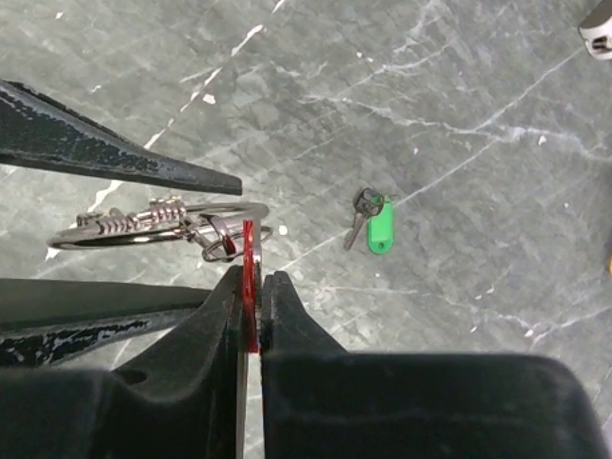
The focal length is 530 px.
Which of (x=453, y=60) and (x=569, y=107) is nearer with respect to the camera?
(x=453, y=60)

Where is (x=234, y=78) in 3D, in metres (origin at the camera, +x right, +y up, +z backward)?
(-0.050, 0.106, -0.361)

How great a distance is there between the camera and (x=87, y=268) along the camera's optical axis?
0.348m

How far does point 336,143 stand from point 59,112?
0.301m

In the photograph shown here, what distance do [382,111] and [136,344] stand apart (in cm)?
25.6

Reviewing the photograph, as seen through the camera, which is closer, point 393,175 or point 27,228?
point 27,228

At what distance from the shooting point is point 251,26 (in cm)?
35.8

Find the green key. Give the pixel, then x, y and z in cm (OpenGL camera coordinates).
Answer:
(380,226), at (6.0, 0.3, -43.5)

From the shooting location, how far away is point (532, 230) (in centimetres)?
51.2

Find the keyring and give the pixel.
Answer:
(138,222)

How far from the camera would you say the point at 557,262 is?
0.538m

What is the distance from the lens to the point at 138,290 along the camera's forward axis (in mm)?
161

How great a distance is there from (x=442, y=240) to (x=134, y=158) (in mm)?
378

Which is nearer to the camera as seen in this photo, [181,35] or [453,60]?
[181,35]

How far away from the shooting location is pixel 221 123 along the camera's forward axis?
1.194 ft

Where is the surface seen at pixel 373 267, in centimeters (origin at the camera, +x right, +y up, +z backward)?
(5.6, -3.2, -44.5)

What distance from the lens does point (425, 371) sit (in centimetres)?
4.0

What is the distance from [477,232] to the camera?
1.590 ft

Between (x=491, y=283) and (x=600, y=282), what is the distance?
0.153 m
